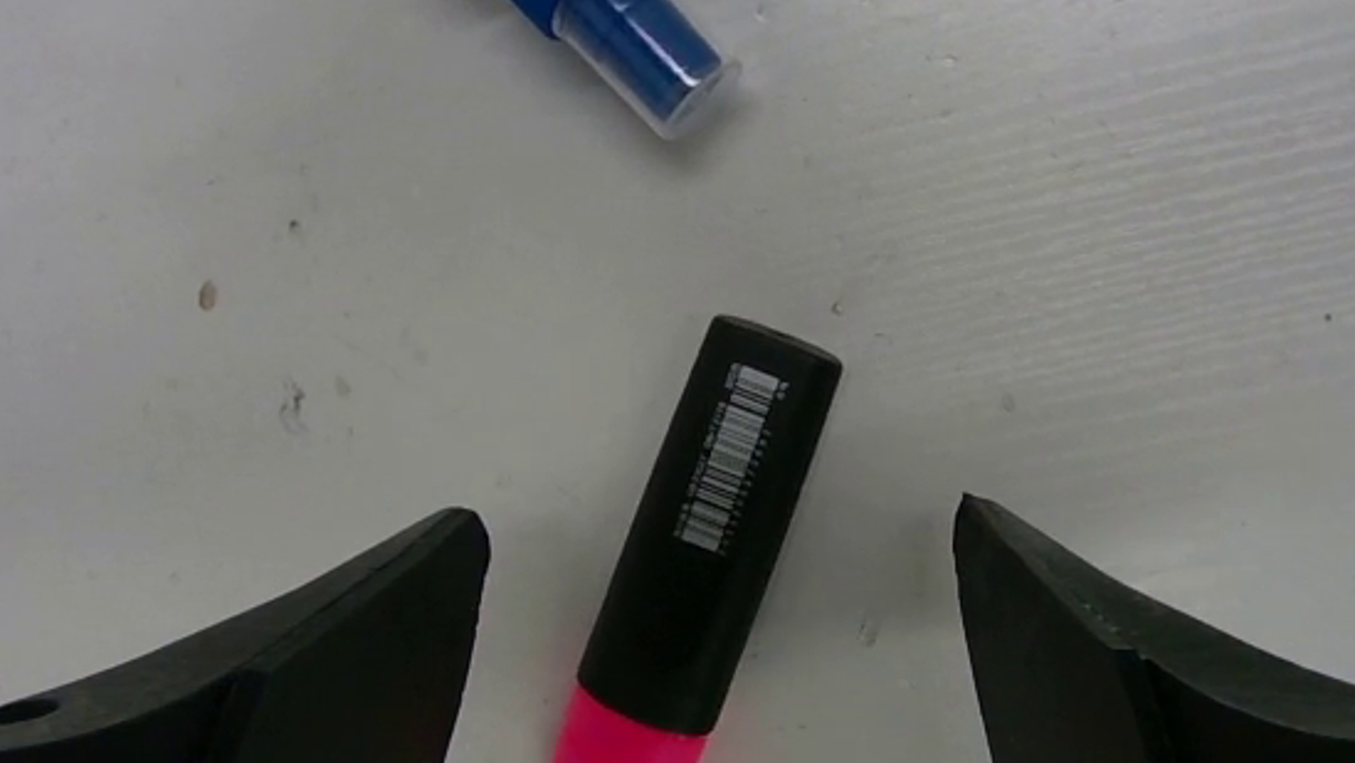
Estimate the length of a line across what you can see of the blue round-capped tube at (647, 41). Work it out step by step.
Actual size: about 1.5 cm
Edge pixels: (608, 81), (678, 11)
Apparent size = sqrt((678 - 608)^2 + (81 - 11)^2) = 99 px
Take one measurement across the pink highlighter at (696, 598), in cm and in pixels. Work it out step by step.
Actual size: about 2.6 cm
Edge pixels: (615, 569), (752, 619)
Apparent size = sqrt((752 - 615)^2 + (619 - 569)^2) = 146 px
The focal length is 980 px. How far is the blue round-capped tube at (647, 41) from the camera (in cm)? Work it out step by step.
Depth = focal length * actual size / apparent size = 980 * 1.5 / 99 = 14.8 cm
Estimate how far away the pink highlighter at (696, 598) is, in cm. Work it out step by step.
Depth = focal length * actual size / apparent size = 980 * 2.6 / 146 = 17.5 cm
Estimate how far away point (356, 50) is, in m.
0.17
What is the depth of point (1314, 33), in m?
0.15
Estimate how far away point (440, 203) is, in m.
0.18
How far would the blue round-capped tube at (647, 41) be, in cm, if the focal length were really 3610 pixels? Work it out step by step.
Depth = focal length * actual size / apparent size = 3610 * 1.5 / 99 = 54.7 cm
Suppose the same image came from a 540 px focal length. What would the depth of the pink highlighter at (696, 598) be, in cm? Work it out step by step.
Depth = focal length * actual size / apparent size = 540 * 2.6 / 146 = 9.6 cm
